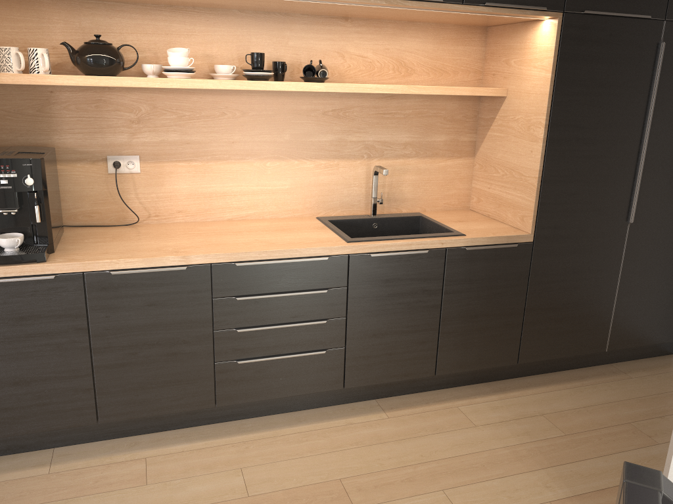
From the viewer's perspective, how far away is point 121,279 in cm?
237

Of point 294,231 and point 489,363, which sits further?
point 489,363

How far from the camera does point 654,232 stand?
10.6ft

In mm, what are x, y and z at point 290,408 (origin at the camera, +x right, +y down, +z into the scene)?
(-226, 766, 2849)

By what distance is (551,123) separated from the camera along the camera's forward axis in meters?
2.81

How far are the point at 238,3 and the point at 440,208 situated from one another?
160 centimetres

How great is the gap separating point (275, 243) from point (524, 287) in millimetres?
1338

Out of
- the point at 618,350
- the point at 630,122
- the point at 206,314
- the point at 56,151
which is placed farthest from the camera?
the point at 618,350

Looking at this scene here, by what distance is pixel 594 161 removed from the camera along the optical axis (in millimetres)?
2953

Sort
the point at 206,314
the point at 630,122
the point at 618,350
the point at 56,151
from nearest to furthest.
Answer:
the point at 206,314
the point at 56,151
the point at 630,122
the point at 618,350

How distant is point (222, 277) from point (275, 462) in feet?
2.68

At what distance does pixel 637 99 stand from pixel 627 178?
15.9 inches

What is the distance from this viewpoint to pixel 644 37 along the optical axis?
9.32 feet

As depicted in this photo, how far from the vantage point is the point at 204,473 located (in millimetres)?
2396

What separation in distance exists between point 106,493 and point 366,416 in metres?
1.20

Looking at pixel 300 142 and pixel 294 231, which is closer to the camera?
pixel 294 231

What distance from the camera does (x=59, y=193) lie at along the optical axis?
2.66 metres

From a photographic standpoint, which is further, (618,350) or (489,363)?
(618,350)

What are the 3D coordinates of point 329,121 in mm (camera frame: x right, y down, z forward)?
(-36, -687, 3069)

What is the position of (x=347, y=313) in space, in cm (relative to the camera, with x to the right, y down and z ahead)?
(5, 29, 275)

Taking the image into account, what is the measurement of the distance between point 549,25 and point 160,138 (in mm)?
1920

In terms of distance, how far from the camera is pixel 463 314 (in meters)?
2.96

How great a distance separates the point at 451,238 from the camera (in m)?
2.82
